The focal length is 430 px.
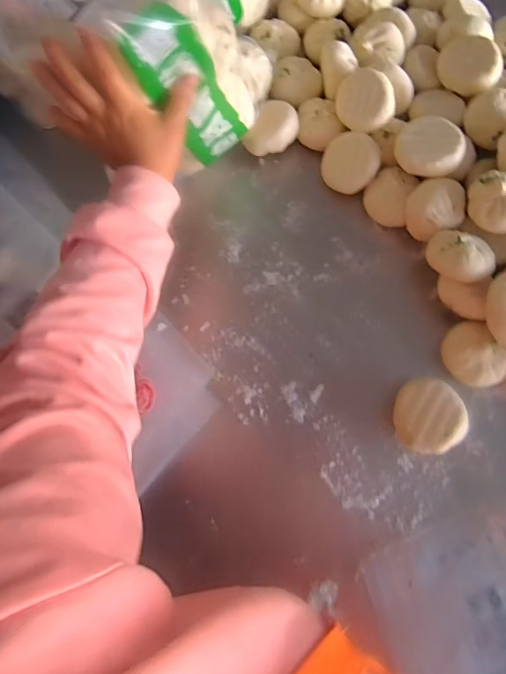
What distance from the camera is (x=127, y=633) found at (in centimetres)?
20.1

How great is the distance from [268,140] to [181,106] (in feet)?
0.52

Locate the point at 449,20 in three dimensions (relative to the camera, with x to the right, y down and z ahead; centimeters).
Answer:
(27.7, -44.5, 49.9)

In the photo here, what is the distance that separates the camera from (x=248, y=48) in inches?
19.38

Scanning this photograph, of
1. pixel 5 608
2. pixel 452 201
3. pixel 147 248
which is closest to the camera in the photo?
pixel 5 608

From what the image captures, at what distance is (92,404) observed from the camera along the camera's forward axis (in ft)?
0.93

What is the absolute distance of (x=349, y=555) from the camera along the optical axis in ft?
1.62

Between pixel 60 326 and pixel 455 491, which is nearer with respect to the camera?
pixel 60 326

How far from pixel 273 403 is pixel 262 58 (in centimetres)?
43.3

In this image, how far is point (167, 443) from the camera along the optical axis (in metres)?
0.51

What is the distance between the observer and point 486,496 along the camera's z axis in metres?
0.48

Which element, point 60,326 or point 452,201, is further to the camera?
point 452,201

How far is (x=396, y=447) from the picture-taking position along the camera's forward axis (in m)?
0.50

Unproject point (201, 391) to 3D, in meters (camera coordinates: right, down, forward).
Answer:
(-0.054, 0.054, 0.521)

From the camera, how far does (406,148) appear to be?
1.527 ft

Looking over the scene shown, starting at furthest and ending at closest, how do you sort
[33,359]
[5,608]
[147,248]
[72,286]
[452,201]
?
[452,201] → [147,248] → [72,286] → [33,359] → [5,608]

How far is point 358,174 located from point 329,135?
71mm

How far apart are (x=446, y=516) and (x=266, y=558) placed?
7.73 inches

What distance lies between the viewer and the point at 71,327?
32.2 cm

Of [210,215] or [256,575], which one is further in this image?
[210,215]

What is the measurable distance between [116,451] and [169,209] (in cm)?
22.7

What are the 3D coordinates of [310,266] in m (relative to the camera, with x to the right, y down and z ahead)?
(0.075, -0.095, 0.535)

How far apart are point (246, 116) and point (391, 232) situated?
0.779 feet
